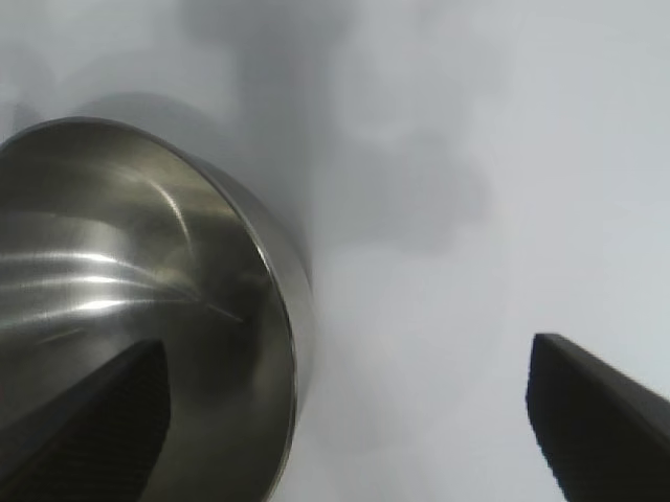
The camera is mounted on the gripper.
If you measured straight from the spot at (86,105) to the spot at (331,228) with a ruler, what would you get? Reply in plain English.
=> The distance is about 18.8 cm.
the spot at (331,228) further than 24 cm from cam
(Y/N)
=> Y.
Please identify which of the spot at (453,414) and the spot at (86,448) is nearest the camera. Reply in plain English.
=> The nearer one is the spot at (86,448).
